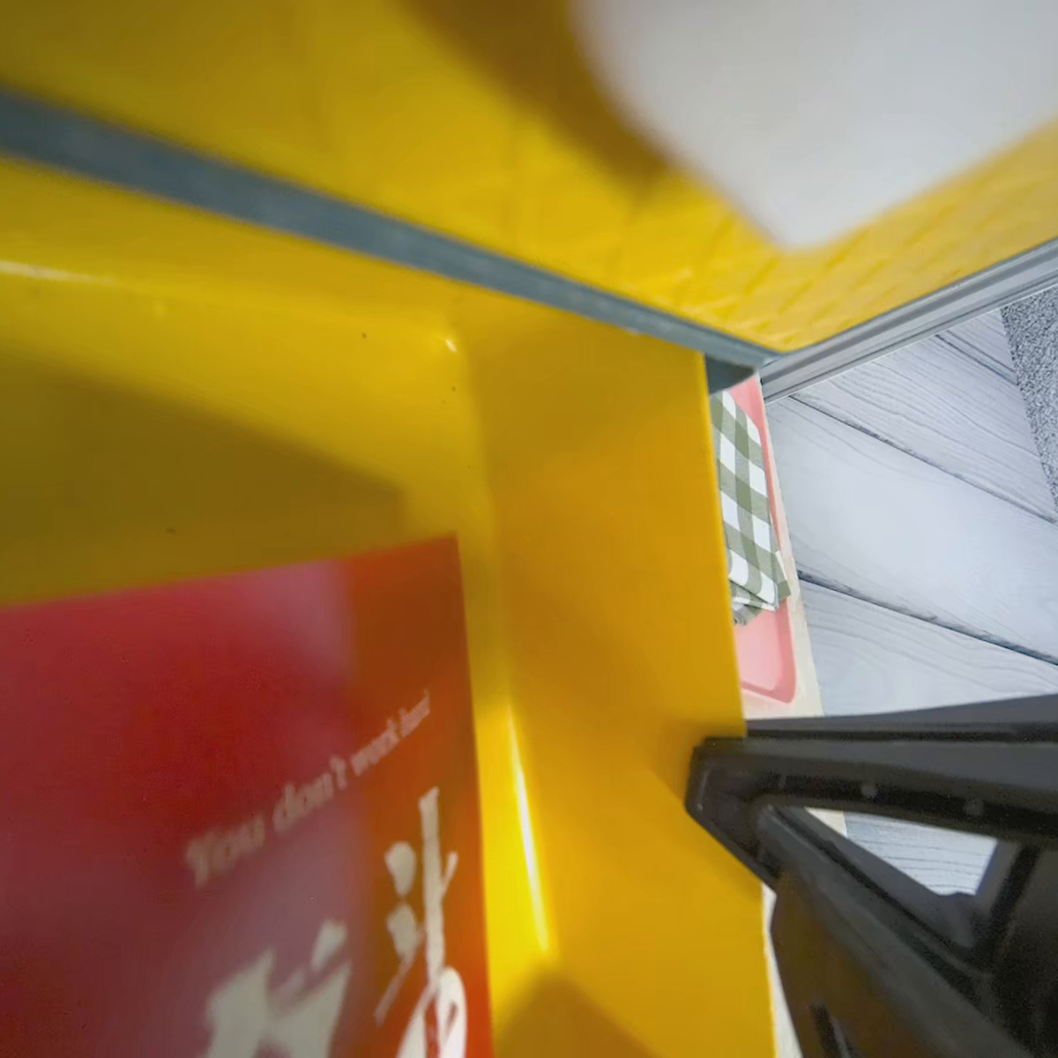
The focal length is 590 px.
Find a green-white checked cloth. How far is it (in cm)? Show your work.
Pixel: (743, 479)
Opposite edges: (735, 401), (762, 611)
Apparent size = √((762 - 735)² + (611 - 401)²) = 212 px
Real size ≈ 16.5 cm
Depth = focal length × real size / apparent size = 590 × 16.5 / 212 = 45.9 cm
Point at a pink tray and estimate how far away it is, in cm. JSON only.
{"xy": [766, 637], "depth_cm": 48.3}
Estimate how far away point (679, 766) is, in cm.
12.3
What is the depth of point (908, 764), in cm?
9.5
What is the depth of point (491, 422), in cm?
13.8
